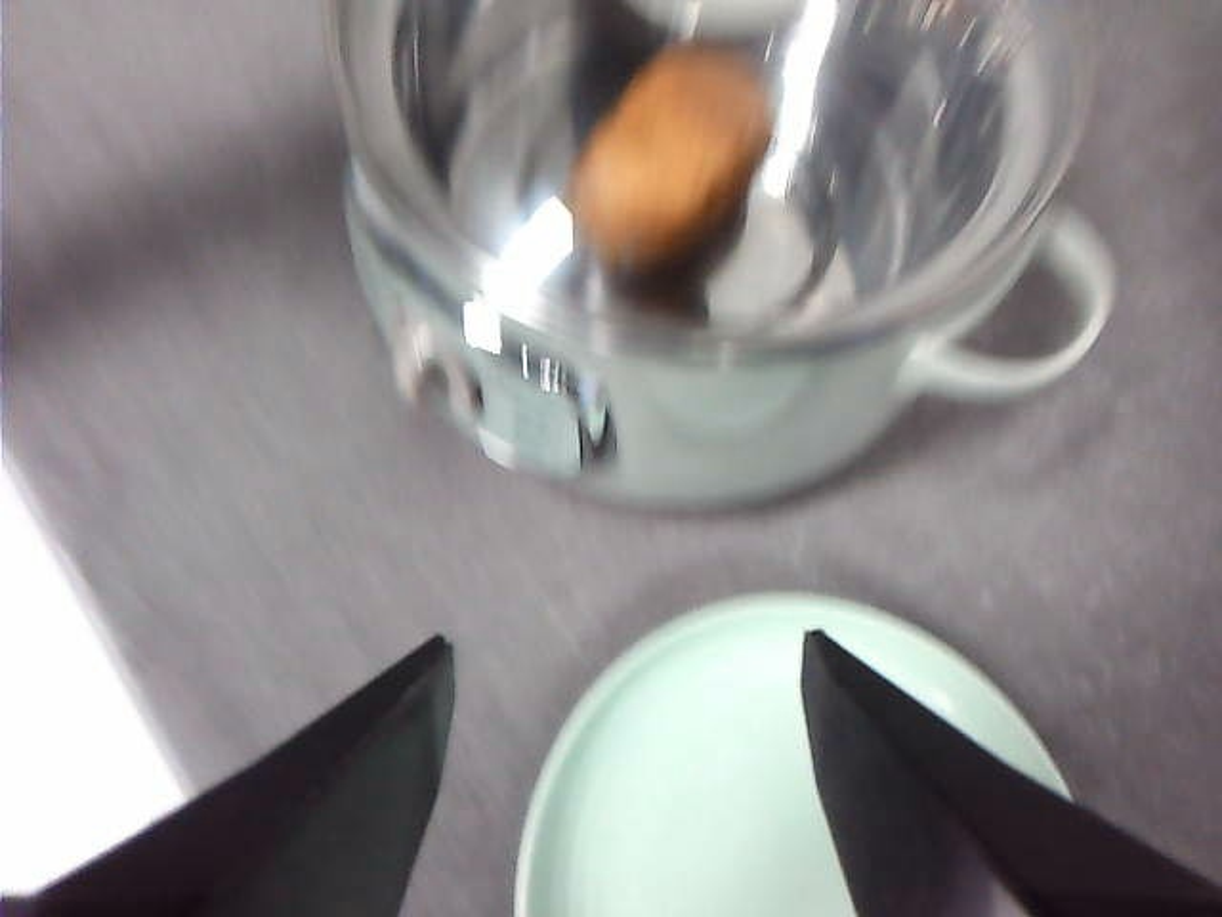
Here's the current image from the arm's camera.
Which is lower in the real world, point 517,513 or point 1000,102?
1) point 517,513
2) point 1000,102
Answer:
1
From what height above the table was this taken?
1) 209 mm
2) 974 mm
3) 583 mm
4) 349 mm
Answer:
4
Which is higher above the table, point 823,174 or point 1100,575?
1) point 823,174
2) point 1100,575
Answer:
1
